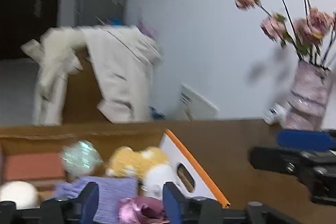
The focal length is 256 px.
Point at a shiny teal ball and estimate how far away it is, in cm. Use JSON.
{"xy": [81, 156], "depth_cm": 41.6}
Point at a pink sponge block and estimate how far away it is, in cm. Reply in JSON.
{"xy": [31, 165], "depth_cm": 40.6}
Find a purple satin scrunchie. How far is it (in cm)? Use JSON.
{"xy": [140, 210], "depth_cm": 30.3}
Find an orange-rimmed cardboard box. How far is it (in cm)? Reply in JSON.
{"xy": [196, 174], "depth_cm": 38.4}
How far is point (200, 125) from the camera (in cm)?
70.6
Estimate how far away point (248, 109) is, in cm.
104.6
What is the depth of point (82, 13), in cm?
269.8
